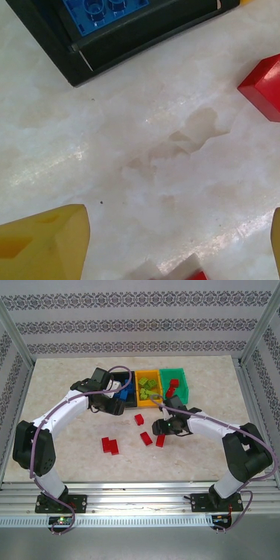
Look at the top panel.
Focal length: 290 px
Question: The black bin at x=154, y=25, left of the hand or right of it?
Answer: left

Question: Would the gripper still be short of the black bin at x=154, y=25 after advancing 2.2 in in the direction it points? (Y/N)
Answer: Y

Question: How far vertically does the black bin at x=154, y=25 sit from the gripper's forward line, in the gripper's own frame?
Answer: 1.7 in up

